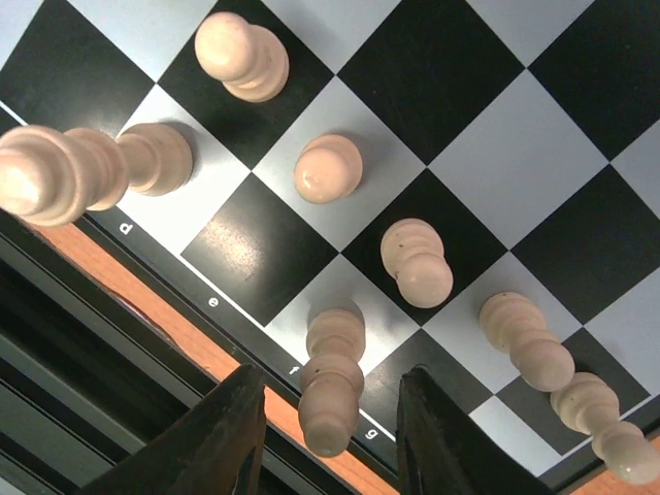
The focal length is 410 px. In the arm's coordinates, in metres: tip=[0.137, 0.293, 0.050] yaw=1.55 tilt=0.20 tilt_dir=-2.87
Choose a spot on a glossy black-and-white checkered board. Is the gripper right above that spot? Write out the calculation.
Glossy black-and-white checkered board: pixel (500, 119)
Where the gripper would land: (334, 390)
Offset right in the image ≈ 0.039 m
Offset up in the image ≈ 0.062 m
Image right, in the arm's axes = (cos(yaw), sin(yaw)) = (cos(1.55), sin(1.55)) = (0.021, 1.000)
Image up, in the arm's axes = (-sin(yaw), cos(yaw)) = (-1.000, 0.021)
Move = offset right × image right + offset up × image up = 0.039 × (0.021, 1.000) + 0.062 × (-1.000, 0.021) = (-0.061, 0.040) m
Target = tip + move = (0.137, 0.293) + (-0.061, 0.040) = (0.076, 0.333) m
Length of the move = √((-0.061)² + 0.040²) = 0.073 m
Lined up (within 0.02 m)? 0.073 ≥ 0.02, so no
